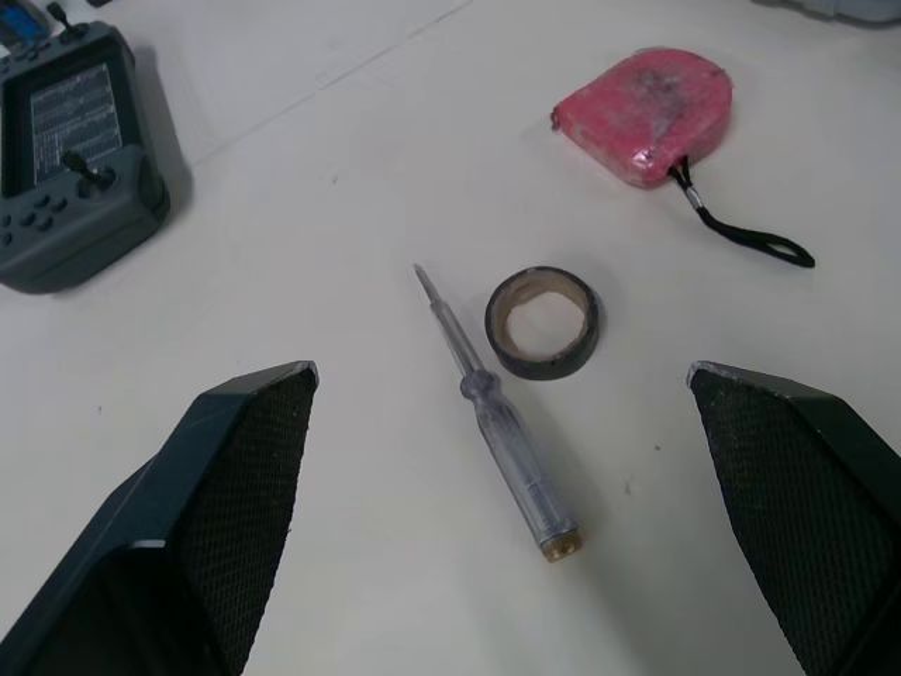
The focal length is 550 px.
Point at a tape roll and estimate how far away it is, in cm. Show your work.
Position in the image: (527, 285)
Edge pixels: (486, 323), (599, 323)
Size in pixels = 599 - 486 = 113 px
True size ≈ 4.2 cm
Distance = focal length * true size / size in pixels = 550 * 4.2 / 113 = 20.4 cm
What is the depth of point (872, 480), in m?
0.061
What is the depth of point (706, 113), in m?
0.220
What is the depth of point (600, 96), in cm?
23.6
